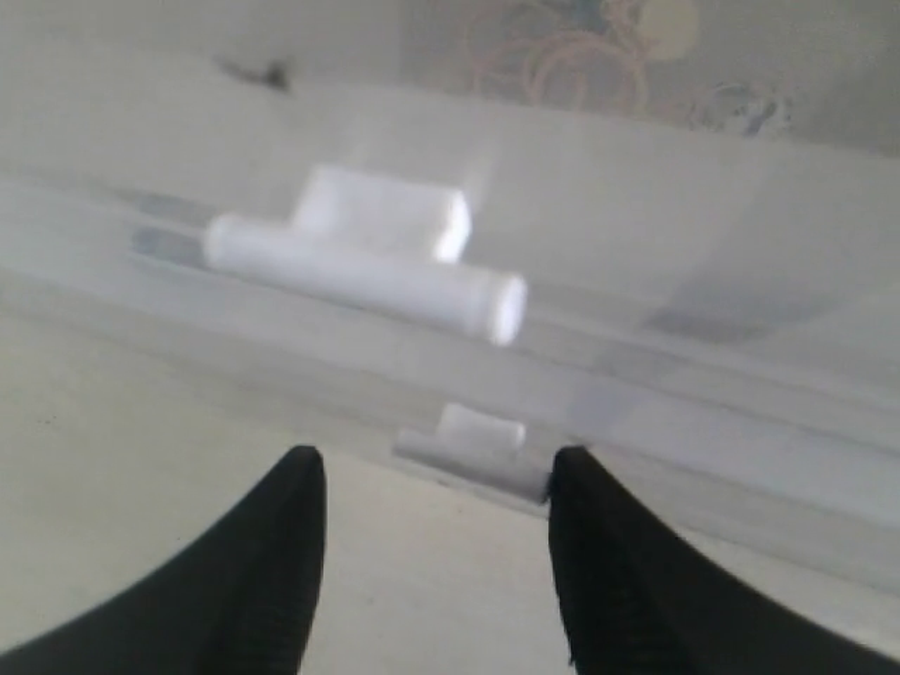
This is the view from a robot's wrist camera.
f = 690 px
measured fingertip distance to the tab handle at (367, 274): 7 centimetres.
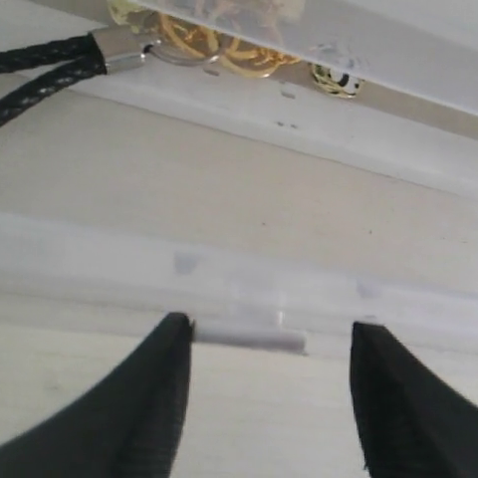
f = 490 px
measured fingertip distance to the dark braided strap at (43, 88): 11 centimetres.
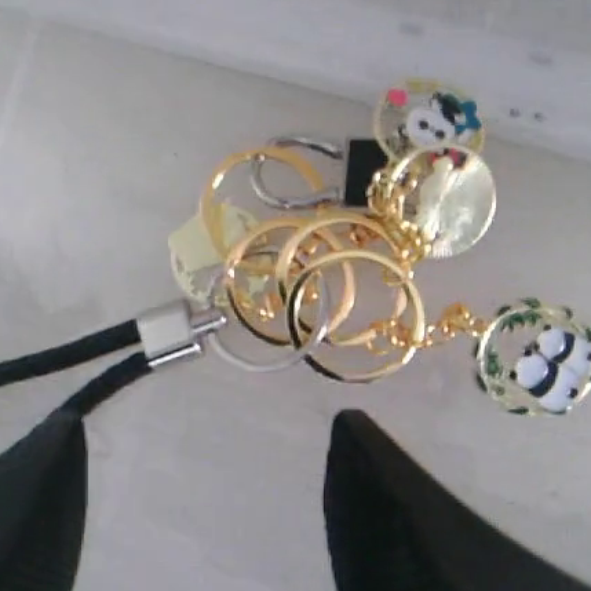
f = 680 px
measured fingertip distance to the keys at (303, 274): 5 centimetres.
